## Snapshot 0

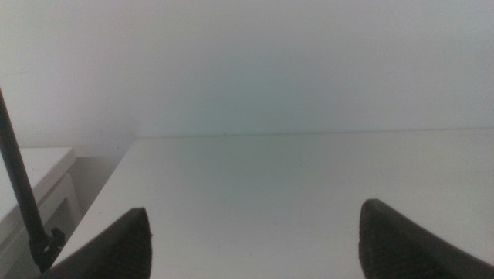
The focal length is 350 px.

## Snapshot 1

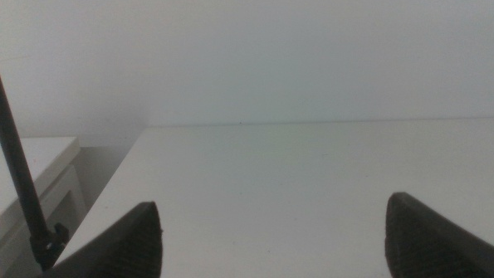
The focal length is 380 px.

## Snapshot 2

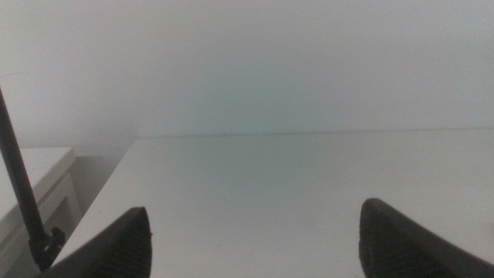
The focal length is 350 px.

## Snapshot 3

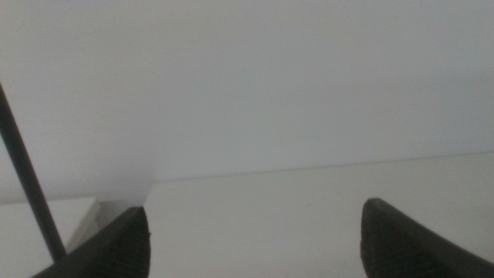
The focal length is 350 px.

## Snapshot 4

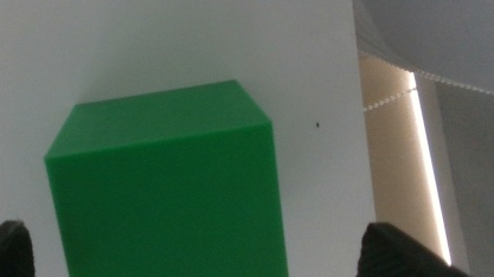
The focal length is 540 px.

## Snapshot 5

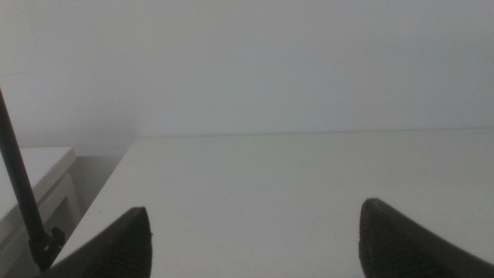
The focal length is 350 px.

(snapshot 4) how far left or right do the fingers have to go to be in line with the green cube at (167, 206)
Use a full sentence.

Laterally, the green cube at (167, 206) lies away from the gripper tips by 0.3 inches left.

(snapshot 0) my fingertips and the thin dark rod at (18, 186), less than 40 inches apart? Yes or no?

Yes

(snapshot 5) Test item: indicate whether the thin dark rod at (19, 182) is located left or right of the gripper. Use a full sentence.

In the photo, the thin dark rod at (19, 182) is found to the left of the gripper.

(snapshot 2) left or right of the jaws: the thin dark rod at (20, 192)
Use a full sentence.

Horizontally, the thin dark rod at (20, 192) is offset from the gripper to the left.

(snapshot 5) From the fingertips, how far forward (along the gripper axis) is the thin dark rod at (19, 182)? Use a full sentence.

Along where the gripper points, the separation between its tips and the thin dark rod at (19, 182) is 11.3 inches.

